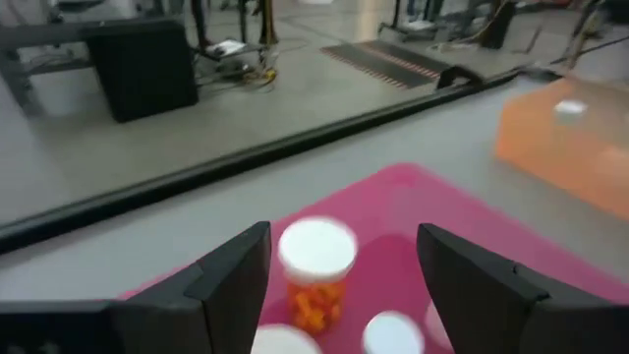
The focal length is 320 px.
From the look of it, the cap located at column 317, row 247 is 19 cm from the camera.
Edge to edge, the cap located at column 317, row 247 spans 5 cm.
